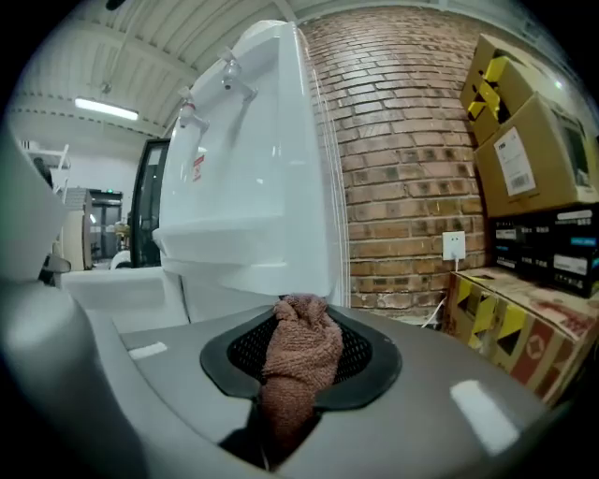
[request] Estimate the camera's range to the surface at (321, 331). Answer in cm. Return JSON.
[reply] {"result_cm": 7.3}
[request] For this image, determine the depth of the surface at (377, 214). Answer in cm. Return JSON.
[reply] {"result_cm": 42.5}
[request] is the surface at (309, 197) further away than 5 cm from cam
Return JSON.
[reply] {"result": true}
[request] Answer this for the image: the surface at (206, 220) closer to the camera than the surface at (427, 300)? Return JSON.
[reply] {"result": true}
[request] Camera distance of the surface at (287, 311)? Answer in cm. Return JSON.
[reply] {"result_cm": 8.3}
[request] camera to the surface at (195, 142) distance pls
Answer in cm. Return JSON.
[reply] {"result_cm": 19.9}
